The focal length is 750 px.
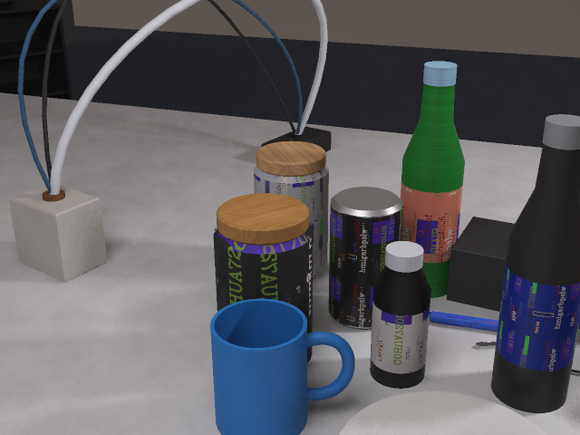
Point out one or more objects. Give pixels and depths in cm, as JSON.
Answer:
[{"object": "mug", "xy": [267, 373], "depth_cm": 53.4}, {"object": "pen", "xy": [463, 321], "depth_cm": 70.6}, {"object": "can", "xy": [360, 250], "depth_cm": 67.2}, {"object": "bottle", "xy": [401, 318], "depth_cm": 59.8}]

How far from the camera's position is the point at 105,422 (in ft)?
1.930

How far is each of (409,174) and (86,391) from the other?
353 millimetres

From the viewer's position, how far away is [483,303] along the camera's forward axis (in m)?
0.741

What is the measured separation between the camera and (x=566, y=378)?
0.592 m

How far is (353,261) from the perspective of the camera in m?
0.678

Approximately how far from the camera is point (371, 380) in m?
0.637

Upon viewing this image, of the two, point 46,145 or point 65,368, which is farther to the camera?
point 46,145

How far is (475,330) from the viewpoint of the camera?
707 mm

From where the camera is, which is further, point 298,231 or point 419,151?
point 419,151

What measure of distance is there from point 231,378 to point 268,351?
38 mm

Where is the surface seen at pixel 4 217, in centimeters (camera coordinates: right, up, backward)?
(-36.4, 0.1, -95.8)

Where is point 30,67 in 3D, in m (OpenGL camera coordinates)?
(-0.873, 0.504, -2.528)

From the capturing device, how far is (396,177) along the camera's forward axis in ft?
3.541

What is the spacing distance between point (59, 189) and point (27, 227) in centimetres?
5.2

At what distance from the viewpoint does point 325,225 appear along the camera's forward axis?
2.573 ft

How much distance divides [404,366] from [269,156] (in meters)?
0.256

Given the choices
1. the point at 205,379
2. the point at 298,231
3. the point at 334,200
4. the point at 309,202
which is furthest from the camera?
the point at 309,202
